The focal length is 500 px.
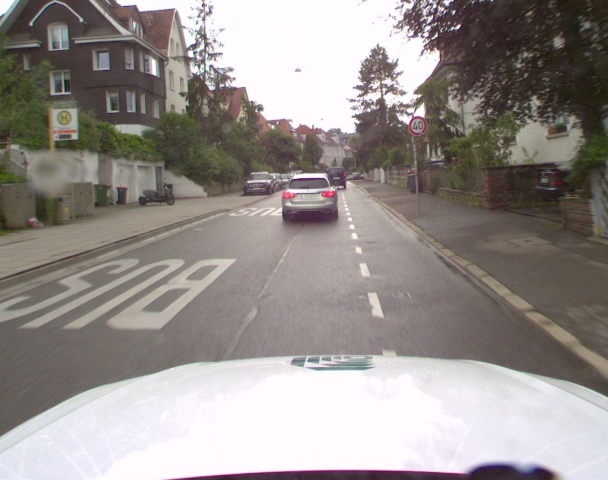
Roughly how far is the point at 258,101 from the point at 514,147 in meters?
53.2

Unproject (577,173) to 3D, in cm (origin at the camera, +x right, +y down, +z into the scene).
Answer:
(452, -108, 799)

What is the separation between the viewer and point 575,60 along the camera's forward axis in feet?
25.1

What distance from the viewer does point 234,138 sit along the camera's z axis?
45220 mm

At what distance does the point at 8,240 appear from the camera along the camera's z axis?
11220 millimetres

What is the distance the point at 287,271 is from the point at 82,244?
4207mm

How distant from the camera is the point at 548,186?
1165cm

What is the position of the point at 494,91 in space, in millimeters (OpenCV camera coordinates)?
(3773, -2880, 9407)

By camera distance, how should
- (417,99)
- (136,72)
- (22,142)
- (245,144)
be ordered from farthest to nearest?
(245,144) → (136,72) → (417,99) → (22,142)

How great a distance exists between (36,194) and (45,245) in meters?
6.47

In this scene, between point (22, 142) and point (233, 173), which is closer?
point (22, 142)

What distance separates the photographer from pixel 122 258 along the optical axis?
9152 mm

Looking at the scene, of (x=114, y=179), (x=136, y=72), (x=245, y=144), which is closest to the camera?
(x=114, y=179)

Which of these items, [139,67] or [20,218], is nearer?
[20,218]

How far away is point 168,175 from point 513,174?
25842 millimetres

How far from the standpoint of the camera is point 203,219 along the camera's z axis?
1576cm

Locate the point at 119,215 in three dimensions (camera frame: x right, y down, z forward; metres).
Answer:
(-6.19, -0.88, 17.27)

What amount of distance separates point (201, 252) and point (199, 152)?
25.9 metres

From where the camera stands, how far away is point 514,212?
1221 centimetres

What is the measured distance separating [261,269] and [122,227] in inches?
252

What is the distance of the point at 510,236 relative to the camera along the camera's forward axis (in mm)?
9093

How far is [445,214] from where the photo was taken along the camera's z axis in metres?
13.5

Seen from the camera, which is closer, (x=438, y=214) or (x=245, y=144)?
(x=438, y=214)
